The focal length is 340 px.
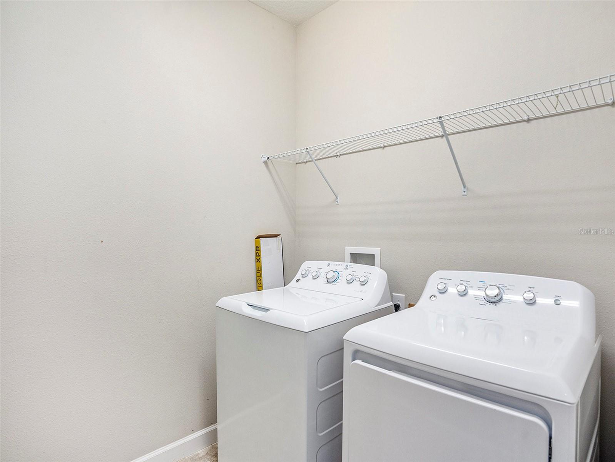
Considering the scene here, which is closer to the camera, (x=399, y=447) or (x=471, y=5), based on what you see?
(x=399, y=447)

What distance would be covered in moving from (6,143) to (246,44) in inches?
53.1

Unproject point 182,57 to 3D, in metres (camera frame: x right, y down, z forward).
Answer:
(-0.65, -0.90, 1.77)

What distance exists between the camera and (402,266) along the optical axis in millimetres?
1792

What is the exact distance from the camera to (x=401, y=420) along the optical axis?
93cm

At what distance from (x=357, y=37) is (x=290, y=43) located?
1.82ft

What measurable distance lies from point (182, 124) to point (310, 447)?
1581 millimetres

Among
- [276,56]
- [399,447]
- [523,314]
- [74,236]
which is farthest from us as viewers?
[276,56]

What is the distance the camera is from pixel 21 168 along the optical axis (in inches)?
51.9

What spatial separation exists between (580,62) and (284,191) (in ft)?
5.24

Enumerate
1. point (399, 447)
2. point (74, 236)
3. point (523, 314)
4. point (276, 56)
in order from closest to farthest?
point (399, 447) → point (523, 314) → point (74, 236) → point (276, 56)

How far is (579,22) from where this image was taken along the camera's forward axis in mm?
1289

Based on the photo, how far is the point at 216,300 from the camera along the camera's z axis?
6.24 ft

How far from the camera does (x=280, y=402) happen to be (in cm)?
128

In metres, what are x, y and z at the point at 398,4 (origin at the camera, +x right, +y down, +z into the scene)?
(0.48, -1.20, 1.82)

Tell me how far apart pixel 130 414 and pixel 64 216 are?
946mm

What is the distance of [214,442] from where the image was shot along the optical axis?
1.88 meters

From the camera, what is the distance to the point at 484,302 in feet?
4.17

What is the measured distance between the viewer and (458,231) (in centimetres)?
159

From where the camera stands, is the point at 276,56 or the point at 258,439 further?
the point at 276,56

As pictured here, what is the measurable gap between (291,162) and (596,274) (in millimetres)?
1716

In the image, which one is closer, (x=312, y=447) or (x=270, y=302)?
(x=312, y=447)

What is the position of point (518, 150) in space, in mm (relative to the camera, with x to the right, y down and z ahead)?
(881, -335, 1429)
